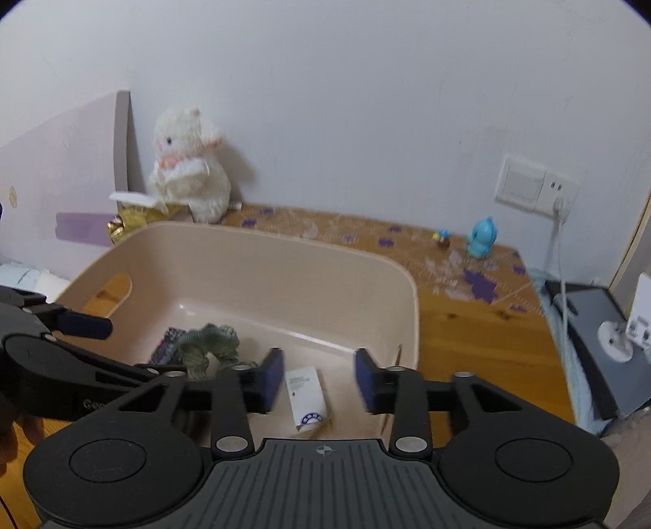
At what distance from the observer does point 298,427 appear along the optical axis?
242 millimetres

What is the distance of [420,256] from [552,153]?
0.34m

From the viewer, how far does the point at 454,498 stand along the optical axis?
0.133 feet

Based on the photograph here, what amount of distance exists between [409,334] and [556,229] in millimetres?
527

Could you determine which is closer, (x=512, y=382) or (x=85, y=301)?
(x=85, y=301)

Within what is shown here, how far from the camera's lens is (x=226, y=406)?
72 millimetres

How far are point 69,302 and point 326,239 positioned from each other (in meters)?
0.40

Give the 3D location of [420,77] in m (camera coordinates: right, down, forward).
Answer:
(0.162, -0.344, 0.400)

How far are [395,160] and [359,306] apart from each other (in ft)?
1.10

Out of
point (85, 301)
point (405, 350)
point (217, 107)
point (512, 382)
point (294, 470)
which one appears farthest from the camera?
point (217, 107)

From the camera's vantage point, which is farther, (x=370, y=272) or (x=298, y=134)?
(x=298, y=134)

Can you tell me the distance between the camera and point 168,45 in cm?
42.0

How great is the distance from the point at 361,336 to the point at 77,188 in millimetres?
805

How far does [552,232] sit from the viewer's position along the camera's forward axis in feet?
1.60

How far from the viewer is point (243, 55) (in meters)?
0.43

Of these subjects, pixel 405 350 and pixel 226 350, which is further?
pixel 226 350

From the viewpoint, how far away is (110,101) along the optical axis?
470mm

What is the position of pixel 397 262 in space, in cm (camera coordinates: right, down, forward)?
(11.8, -3.6, 46.7)

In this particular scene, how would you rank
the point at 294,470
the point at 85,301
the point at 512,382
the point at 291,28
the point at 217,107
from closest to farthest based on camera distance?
the point at 294,470
the point at 85,301
the point at 512,382
the point at 291,28
the point at 217,107

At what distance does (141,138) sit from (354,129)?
50.1cm

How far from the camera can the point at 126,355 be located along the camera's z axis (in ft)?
0.96

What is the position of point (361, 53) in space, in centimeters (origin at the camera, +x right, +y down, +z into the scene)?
(6.4, -38.6, 39.6)

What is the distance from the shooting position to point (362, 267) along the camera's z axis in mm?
268
